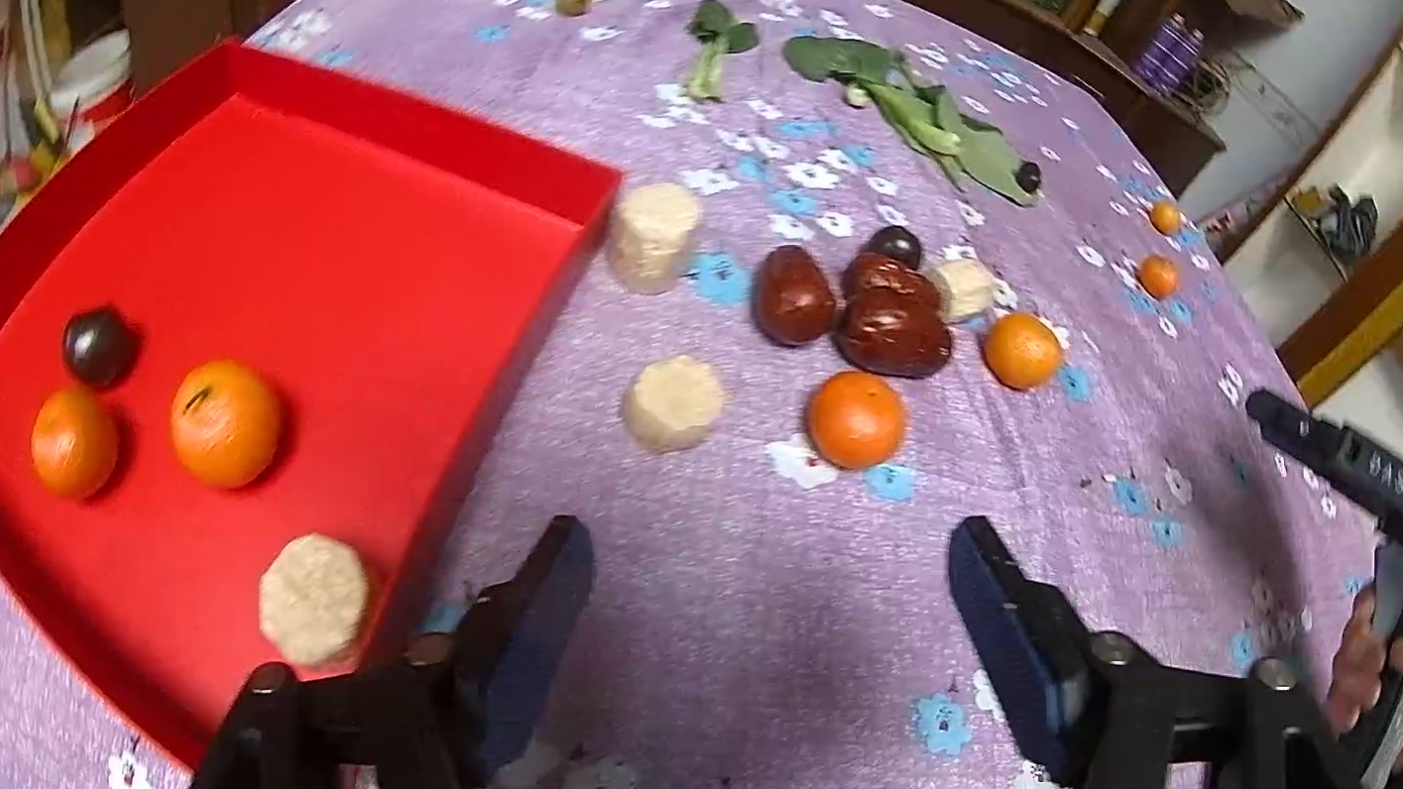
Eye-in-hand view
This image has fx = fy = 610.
gripper opening for the orange seen at (x=853, y=413) ... 3.4 centimeters
measured distance the red tray seen at (x=379, y=248) to the orange seen at (x=853, y=413) ... 18.4 centimeters
